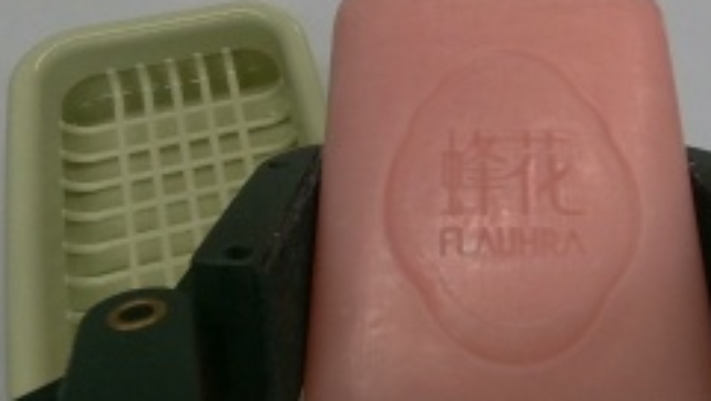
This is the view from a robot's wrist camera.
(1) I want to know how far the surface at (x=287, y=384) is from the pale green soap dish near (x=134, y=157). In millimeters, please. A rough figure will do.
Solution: Approx. 139 millimetres.
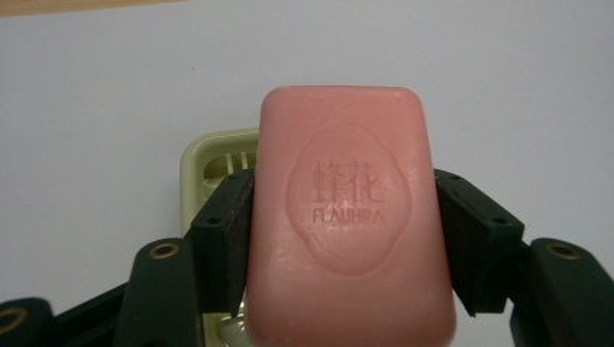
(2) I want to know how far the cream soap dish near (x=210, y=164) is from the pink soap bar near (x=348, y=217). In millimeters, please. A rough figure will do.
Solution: Approx. 129 millimetres.
